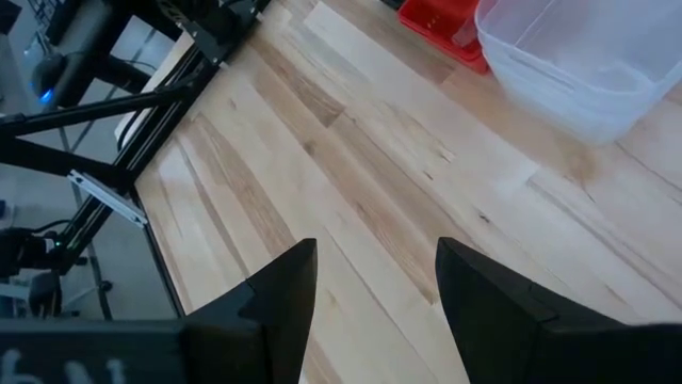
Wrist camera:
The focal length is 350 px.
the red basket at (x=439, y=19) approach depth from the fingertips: 0.38 m
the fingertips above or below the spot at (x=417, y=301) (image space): above
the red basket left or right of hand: right
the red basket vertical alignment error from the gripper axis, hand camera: up 0.11 m
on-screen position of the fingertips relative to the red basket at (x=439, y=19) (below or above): below
